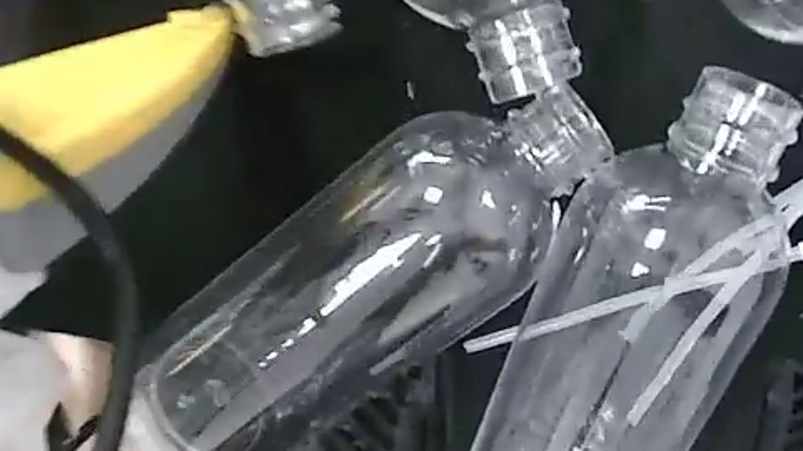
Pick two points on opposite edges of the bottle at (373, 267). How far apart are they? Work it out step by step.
True size ≈ 4.6 cm
Endpoints: (317, 195), (438, 351)
Apparent size = √((438 - 317)² + (351 - 195)²) = 197 px
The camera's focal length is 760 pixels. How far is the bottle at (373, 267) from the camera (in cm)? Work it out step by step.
Distance from the camera = focal length × true size / apparent size = 760 × 4.6 / 197 = 17.7 cm
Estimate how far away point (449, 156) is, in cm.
15.9
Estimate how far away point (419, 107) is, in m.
0.17
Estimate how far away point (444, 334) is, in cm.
17.7
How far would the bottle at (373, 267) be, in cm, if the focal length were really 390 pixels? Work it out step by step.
Distance from the camera = focal length × true size / apparent size = 390 × 4.6 / 197 = 9.1 cm
